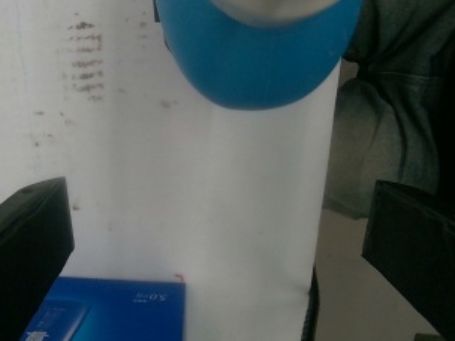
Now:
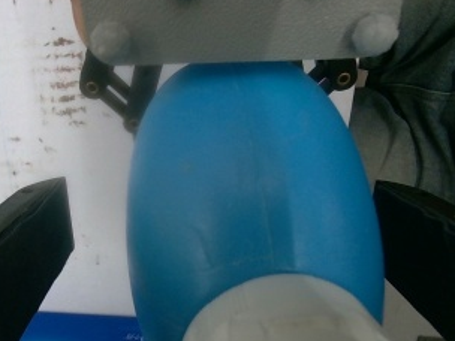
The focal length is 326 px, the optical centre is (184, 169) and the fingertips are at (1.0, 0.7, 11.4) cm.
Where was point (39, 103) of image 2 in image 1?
[62, 80]
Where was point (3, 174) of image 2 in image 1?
[27, 145]
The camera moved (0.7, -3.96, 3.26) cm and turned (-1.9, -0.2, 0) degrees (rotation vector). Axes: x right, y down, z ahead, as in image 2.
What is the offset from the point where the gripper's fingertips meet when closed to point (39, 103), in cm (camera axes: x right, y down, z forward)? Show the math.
In image 1: (62, 80)
Lens distortion: small
Corrected for the turn = (62, 80) rotated by (1.9, 0.2, 0) degrees = (62, 68)
Parallax in y = 68 − 103 = -35 px
Pixels from centre = 68 − 169 = -101 px
Depth = (focal length × move down − pixels from centre × move ahead) ÷ parallax = (326 × (-3.96) − (-101) × 3.26) ÷ (-35) = (-1290.96 − (-329.26)) ÷ (-35) = -961.7 ÷ (-35) = 27.5 cm
Right of the camera = (x − centre x) × depth ÷ focal length = (39 − 184) × 27.5 ÷ 326 = -12.2 cm
Down from the camera = (y − centre y) × depth ÷ focal length = (103 − 169) × 27.5 ÷ 326 = -5.6 cm
From the fingertips = (right, down, depth) − fingertips = (-12.2, -5.6, 27.5) − (1.0, 0.7, 11.4) = (-13.2, -6.3, 16.1) cm
If I closed now, would that point be between the fingertips? no
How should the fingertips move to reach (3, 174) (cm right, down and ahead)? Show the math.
In image 1: (27, 145)
Lens distortion: small
Corrected for the turn = (27, 145) rotated by (1.9, 0.2, 0) degrees = (28, 134)
Parallax in y = 134 − 174 = -40 px
Pixels from centre = 134 − 169 = -35 px
Depth = (focal length × move down − pixels from centre × move ahead) ÷ parallax = (326 × (-3.96) − (-35) × 3.26) ÷ (-40) = (-1290.96 − (-114.1)) ÷ (-40) = -1176.86 ÷ (-40) = 29.4 cm
Right of the camera = (x − centre x) × depth ÷ focal length = (3 − 184) × 29.4 ÷ 326 = -16.3 cm
Down from the camera = (y − centre y) × depth ÷ focal length = (174 − 169) × 29.4 ÷ 326 = 0.5 cm
From the fingertips = (right, down, depth) − fingertips = (-16.3, 0.5, 29.4) − (1.0, 0.7, 11.4) = (-17.3, -0.2, 18.0) cm
If I closed now, would that point be between the fingertips? no
